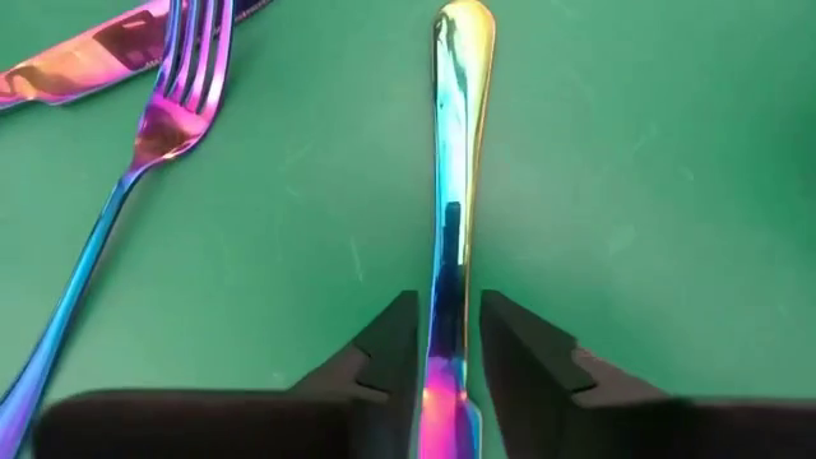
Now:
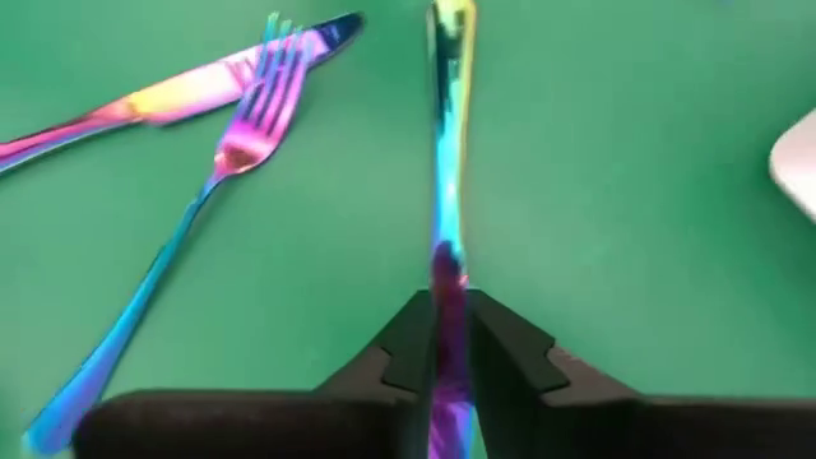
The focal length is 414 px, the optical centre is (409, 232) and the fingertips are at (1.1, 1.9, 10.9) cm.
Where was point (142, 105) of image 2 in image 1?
[32, 80]
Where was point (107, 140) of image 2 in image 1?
[5, 123]
